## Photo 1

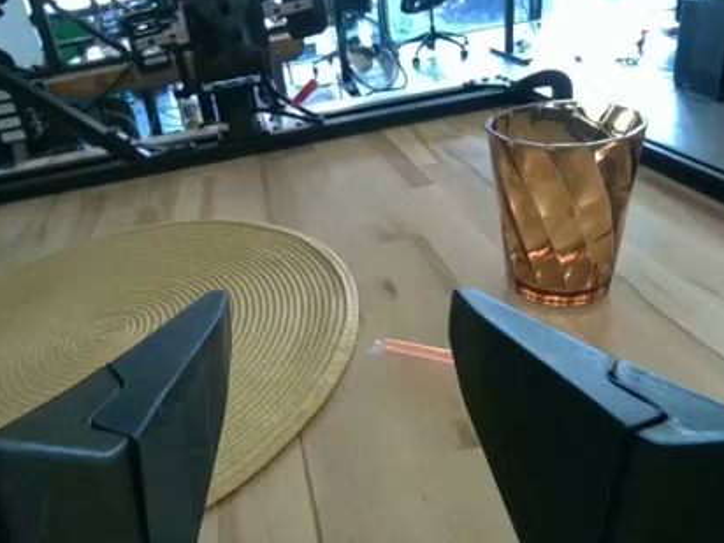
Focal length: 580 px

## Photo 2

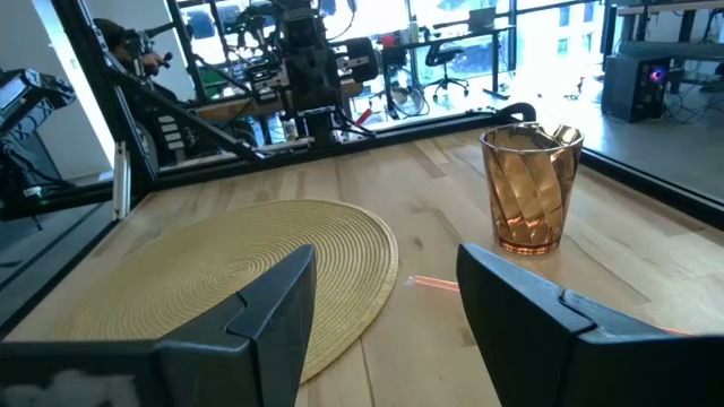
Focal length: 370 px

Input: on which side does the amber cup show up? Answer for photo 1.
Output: right
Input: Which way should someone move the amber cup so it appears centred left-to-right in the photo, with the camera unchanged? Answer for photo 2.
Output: left
